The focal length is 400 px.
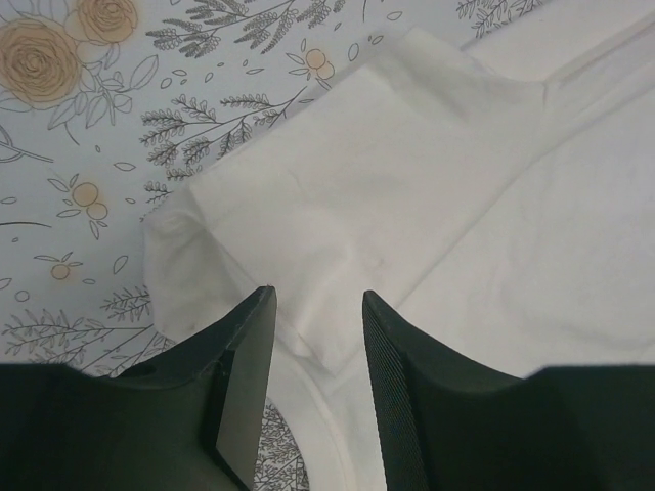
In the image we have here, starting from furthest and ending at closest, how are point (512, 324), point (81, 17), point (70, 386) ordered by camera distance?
point (512, 324), point (81, 17), point (70, 386)

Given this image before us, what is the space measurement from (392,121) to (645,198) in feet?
0.61

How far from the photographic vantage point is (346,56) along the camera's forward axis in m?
0.22

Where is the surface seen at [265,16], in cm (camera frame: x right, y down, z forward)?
(-2.8, -12.0, 20.6)

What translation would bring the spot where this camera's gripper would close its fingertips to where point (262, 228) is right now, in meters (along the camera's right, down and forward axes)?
(-0.030, -0.029, 0.071)

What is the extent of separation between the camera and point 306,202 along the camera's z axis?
0.731 feet

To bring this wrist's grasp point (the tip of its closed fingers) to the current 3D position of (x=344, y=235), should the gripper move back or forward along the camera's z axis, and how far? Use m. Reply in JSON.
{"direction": "forward", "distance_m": 0.080}

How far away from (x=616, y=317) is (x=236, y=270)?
0.26m

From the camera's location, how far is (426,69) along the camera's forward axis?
8.51 inches

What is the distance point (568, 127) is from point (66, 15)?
0.928 feet

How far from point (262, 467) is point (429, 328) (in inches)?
5.21

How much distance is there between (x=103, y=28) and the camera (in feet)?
0.63

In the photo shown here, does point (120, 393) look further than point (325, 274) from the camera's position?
No

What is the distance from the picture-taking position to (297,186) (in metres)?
0.22

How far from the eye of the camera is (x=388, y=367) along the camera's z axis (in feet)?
0.29

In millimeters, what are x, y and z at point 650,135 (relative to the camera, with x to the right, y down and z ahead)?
(216, -74, 258)

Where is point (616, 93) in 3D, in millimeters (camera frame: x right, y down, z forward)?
(187, -98, 249)

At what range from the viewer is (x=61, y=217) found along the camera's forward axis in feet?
0.66

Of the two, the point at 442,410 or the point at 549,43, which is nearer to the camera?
the point at 442,410

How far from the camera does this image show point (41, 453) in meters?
0.03

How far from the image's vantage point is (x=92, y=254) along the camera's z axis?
207mm

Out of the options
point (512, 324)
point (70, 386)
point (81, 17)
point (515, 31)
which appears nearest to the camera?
point (70, 386)

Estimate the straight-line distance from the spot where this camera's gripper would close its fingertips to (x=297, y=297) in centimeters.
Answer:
8.1

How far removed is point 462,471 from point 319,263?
0.586ft

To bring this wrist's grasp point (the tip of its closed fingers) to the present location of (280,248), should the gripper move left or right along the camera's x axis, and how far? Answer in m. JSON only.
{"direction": "left", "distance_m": 0.020}

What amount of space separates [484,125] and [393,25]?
77mm

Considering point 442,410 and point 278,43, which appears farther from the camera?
point 278,43
